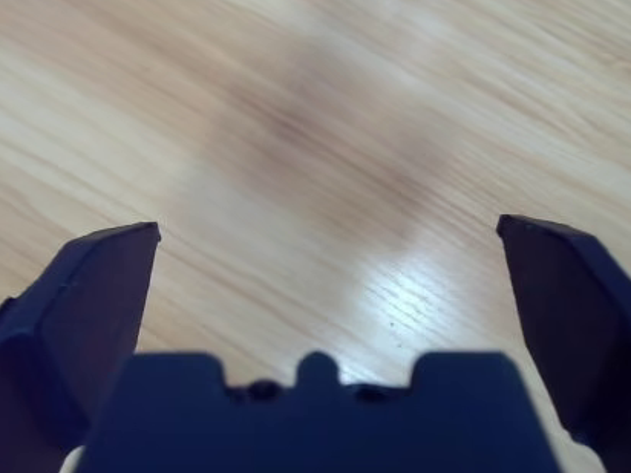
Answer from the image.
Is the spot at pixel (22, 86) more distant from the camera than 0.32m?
No.
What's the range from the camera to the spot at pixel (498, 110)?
0.221m.
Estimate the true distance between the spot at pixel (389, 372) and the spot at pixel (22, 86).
0.239m.
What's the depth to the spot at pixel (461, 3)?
0.220m.
